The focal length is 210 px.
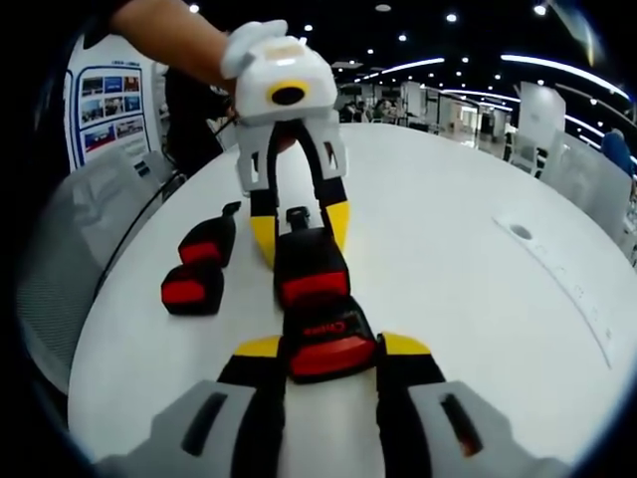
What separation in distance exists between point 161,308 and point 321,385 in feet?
0.52

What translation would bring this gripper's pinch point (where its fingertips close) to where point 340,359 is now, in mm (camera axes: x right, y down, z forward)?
(3, -3, -30)

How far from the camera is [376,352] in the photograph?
0.10 metres

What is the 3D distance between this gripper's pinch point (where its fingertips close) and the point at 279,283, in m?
0.05

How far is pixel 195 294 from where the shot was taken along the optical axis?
0.424 ft

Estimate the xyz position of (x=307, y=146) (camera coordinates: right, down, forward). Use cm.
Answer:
(-1.6, -8.4, 16.7)

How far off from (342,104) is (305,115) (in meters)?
6.42

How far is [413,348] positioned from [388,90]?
667.1 centimetres

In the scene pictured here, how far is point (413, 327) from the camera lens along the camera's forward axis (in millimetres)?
128

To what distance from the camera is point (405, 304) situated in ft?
0.47

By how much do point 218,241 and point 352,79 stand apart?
6762 mm

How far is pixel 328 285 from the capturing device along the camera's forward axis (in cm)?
13.2

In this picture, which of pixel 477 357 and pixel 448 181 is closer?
pixel 477 357

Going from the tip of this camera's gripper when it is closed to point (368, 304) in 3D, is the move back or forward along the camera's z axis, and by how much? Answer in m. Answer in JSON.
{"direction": "forward", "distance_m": 0.022}

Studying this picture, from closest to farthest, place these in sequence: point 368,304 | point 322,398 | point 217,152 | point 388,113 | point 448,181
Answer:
1. point 322,398
2. point 368,304
3. point 448,181
4. point 217,152
5. point 388,113

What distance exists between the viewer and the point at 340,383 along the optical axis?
101mm

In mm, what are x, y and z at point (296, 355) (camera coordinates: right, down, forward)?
(-15, 55, 95)

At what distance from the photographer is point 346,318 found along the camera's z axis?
110 millimetres

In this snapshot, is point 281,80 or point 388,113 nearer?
point 281,80

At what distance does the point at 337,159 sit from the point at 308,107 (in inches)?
2.17

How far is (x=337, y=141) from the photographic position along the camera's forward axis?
16.4 centimetres

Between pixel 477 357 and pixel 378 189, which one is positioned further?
pixel 378 189

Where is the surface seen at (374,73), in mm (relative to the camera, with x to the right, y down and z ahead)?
(1411, -4985, 4502)

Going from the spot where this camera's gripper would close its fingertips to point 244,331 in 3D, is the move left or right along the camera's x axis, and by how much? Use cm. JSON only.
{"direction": "left", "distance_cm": 6.2}

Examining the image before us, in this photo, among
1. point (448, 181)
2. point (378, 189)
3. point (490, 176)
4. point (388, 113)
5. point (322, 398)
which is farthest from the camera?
point (388, 113)

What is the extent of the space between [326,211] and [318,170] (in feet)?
0.12

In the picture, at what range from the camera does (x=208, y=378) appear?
10.0cm
